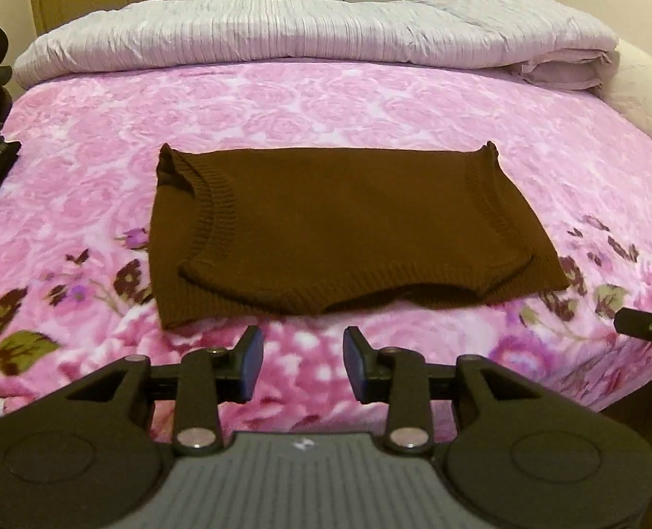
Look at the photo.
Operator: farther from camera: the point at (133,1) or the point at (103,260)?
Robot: The point at (133,1).
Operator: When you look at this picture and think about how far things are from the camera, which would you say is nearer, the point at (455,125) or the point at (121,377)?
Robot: The point at (121,377).
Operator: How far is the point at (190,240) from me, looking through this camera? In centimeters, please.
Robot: 32.2 centimetres.
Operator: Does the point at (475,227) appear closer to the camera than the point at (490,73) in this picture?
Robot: Yes.
